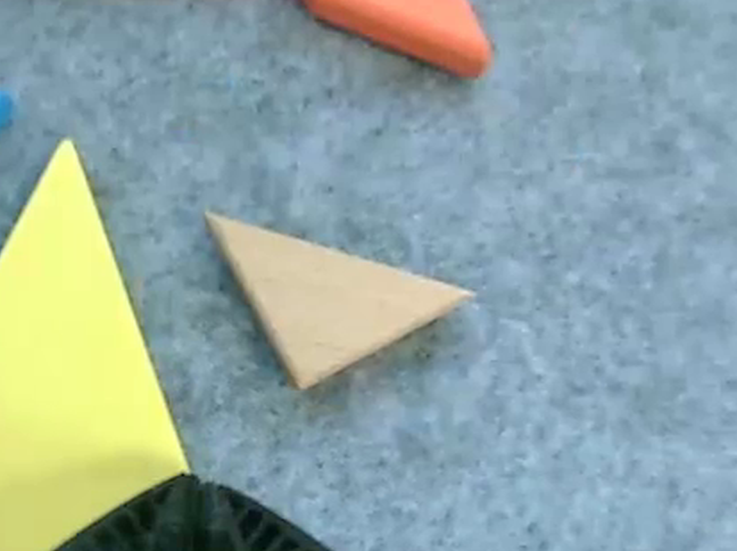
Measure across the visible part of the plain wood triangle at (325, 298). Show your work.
Physical span ≈ 2.4 cm
Endpoints: (298, 388), (340, 250)
Apparent span = √((340 - 298)² + (388 - 250)²) = 144 px
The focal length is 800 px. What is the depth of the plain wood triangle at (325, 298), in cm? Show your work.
Distance = focal length × physical span / apparent span = 800 × 2.4 / 144 = 13.3 cm
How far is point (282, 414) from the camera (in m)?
0.140
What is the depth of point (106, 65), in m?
0.148
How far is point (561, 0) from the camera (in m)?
0.155
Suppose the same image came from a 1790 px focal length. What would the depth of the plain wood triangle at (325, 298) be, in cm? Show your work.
Distance = focal length × physical span / apparent span = 1790 × 2.4 / 144 = 29.8 cm
